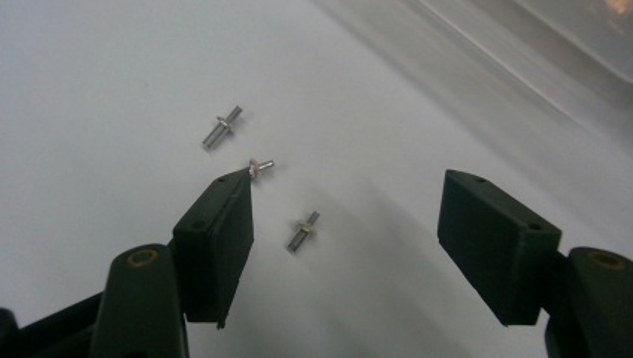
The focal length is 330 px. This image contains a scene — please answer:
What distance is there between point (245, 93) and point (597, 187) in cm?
15.1

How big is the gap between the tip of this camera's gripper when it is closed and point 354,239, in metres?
0.021

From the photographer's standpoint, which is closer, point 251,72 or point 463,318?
point 463,318

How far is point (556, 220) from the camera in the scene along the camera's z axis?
12.7cm

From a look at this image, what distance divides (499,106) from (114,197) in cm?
16.5

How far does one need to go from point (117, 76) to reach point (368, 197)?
121mm

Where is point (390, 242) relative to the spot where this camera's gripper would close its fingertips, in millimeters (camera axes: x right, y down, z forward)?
(20, 18, 11)

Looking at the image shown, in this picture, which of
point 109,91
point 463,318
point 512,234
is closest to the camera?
point 512,234

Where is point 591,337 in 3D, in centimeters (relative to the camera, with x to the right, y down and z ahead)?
(4.2, 2.5, 5.0)

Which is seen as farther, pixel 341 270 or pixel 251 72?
pixel 251 72

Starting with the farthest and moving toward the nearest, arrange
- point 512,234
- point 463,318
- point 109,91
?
point 109,91 > point 463,318 > point 512,234

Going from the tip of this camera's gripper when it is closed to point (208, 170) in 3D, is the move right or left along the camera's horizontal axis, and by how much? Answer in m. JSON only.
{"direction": "left", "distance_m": 0.052}

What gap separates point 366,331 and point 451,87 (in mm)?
108

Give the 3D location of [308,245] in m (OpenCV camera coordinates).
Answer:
(-0.003, 0.025, 0.123)

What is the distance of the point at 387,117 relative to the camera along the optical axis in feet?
0.456

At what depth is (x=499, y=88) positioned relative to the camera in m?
0.143

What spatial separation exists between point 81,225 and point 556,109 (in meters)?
0.202

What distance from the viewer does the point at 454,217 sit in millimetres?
90

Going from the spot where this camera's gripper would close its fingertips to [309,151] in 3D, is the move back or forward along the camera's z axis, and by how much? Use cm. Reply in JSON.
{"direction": "forward", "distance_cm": 2.2}

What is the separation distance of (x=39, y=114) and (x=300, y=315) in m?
0.137

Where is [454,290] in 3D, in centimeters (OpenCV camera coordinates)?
(5.1, 4.1, 11.9)

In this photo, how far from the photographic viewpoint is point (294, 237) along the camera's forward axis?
122 millimetres

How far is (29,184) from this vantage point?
12.8cm

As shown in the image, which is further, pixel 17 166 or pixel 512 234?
pixel 17 166

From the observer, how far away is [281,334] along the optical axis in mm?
114

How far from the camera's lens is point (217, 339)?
0.372ft

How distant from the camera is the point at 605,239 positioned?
0.410ft
